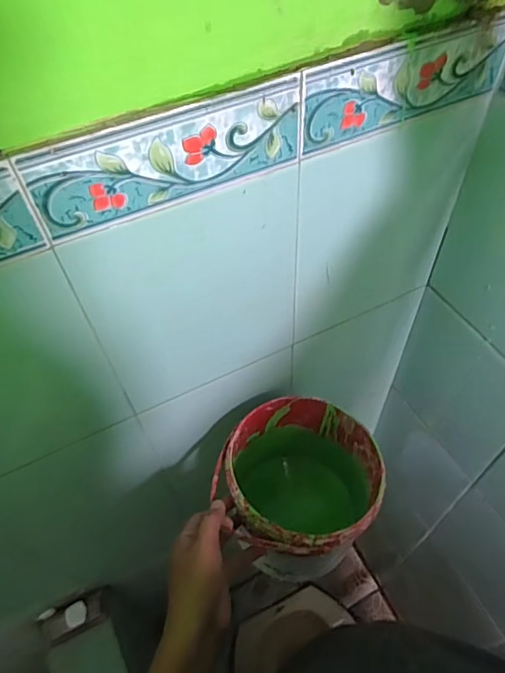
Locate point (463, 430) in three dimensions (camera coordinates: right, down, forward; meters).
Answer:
(0.310, 0.138, 0.713)

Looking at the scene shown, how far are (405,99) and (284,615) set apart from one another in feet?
4.94

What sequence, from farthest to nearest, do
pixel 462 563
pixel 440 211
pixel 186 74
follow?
1. pixel 462 563
2. pixel 440 211
3. pixel 186 74

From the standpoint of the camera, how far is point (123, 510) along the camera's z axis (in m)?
1.06

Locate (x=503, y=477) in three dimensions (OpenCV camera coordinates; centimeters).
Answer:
(35.2, 19.8, 67.9)

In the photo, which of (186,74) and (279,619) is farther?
(279,619)

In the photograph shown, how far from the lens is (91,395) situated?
506 millimetres

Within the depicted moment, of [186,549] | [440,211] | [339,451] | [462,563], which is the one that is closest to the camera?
[186,549]

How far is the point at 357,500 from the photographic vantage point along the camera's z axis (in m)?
0.69

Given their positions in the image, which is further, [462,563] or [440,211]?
[462,563]

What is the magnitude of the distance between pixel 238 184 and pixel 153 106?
89mm

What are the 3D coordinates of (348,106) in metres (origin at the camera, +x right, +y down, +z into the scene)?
(0.074, -0.178, 0.376)

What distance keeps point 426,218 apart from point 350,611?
132.3 cm

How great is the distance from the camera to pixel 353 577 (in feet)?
5.01

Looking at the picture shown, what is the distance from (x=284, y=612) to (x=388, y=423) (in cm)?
91.0

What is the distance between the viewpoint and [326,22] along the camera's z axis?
1.077 ft

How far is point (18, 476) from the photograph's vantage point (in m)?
0.92

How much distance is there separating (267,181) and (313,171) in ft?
0.15

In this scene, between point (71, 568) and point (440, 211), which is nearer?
point (440, 211)

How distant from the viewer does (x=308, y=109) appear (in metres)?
0.36

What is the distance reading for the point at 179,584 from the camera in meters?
0.46

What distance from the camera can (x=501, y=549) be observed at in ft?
2.48

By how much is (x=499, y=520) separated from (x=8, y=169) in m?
0.78
